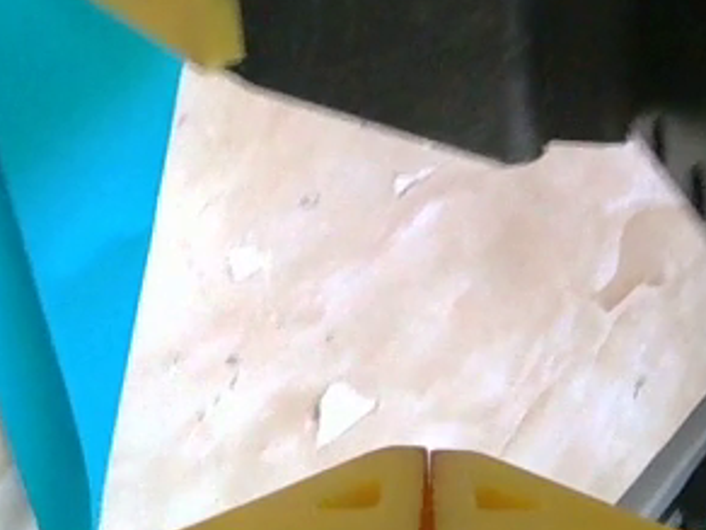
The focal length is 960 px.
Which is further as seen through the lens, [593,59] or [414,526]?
[593,59]

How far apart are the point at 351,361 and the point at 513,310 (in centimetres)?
5.1

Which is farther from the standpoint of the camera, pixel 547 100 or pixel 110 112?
pixel 110 112

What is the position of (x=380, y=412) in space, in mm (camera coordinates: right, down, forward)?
(6, 30, 200)

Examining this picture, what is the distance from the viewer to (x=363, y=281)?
0.186 m

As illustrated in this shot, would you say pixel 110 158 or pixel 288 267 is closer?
pixel 110 158

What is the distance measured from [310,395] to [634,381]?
12.5 cm

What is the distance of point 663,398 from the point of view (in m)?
0.290

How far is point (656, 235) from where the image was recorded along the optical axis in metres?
0.261

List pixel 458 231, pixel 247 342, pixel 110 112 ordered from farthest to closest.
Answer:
1. pixel 458 231
2. pixel 247 342
3. pixel 110 112

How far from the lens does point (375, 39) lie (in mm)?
101

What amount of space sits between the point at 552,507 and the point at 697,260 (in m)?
0.221

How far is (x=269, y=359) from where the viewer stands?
17.5cm

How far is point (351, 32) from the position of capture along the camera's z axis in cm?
10.1

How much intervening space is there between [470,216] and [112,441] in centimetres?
8.6

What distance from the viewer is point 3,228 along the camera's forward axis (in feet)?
0.436

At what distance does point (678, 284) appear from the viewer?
0.911 ft

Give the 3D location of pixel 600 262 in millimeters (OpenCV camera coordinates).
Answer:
(64, -1, 244)

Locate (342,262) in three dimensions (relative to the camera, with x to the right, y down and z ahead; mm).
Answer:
(-2, -1, 180)

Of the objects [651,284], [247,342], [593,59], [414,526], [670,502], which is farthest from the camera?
[670,502]

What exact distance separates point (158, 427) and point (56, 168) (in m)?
0.049

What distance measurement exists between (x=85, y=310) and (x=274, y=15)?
63 millimetres

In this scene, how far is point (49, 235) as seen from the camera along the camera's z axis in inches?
5.43
